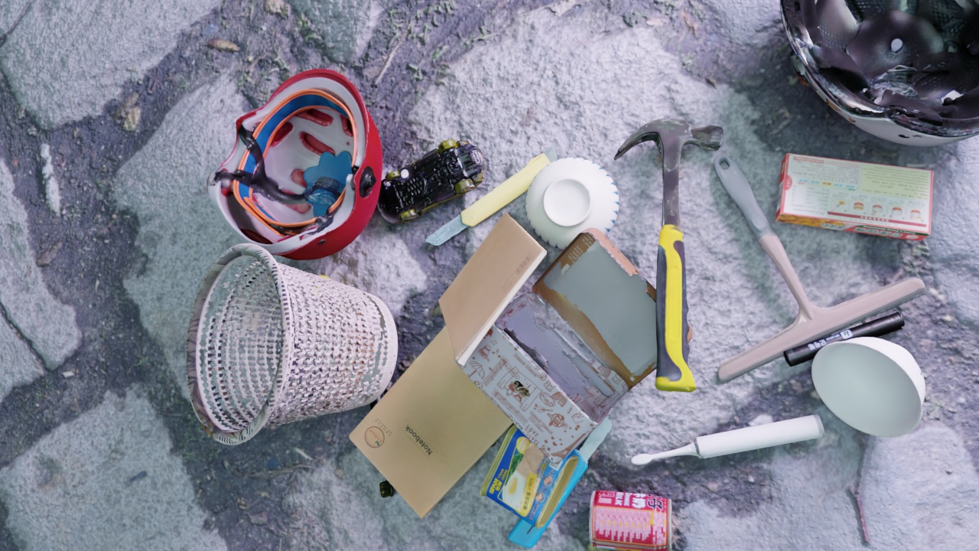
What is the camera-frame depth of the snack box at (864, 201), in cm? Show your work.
Edges: (779, 187), (931, 205)
True size across the view ≈ 17.2 cm
Size in pixels = √((931 − 779)² + (205 − 187)²) = 153 px
Focal length ≈ 700 px
Distance = focal length × true size ÷ size in pixels = 700 × 17.2 ÷ 153 = 78.7 cm
